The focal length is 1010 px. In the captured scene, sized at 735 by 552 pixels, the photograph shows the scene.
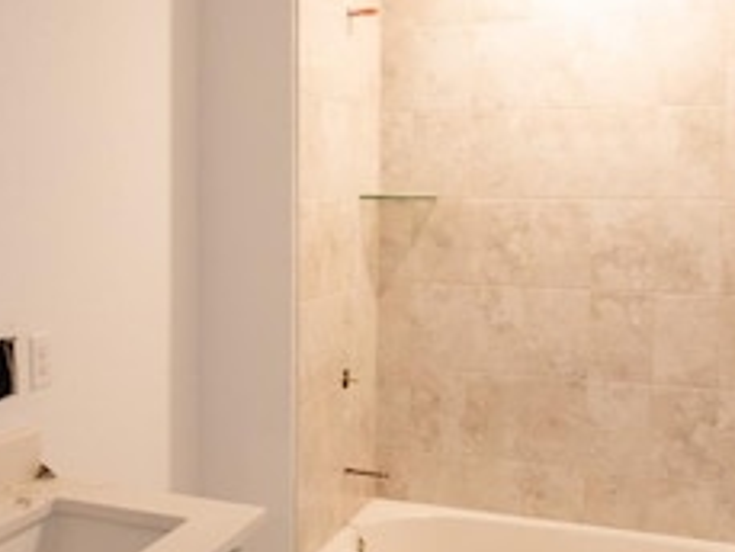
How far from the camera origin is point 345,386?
3.32 meters

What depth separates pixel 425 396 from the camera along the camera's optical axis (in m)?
3.60

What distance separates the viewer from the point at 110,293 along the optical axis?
2.42m

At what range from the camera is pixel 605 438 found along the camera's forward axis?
3.45m

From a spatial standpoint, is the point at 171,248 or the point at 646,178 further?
the point at 646,178

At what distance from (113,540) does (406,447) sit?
1.81 m

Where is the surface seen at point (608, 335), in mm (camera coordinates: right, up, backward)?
(770, -190, -3422)

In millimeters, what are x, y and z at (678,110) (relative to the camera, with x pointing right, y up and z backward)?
(969, 529, -3308)

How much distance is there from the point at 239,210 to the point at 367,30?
945mm

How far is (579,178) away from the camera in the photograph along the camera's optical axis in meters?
3.41

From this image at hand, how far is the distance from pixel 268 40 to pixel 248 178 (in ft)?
1.28

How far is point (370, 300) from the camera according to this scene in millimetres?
3546

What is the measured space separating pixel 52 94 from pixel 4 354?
58 cm

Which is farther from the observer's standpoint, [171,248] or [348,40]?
[348,40]

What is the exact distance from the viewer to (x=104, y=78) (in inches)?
92.8

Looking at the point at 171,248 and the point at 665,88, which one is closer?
the point at 171,248

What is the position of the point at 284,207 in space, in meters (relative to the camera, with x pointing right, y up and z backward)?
(-0.24, 0.20, -2.81)

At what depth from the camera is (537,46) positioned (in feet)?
11.2

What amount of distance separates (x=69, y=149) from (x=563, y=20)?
1838mm

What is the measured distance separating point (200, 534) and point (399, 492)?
1906 millimetres

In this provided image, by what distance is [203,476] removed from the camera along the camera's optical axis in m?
2.91
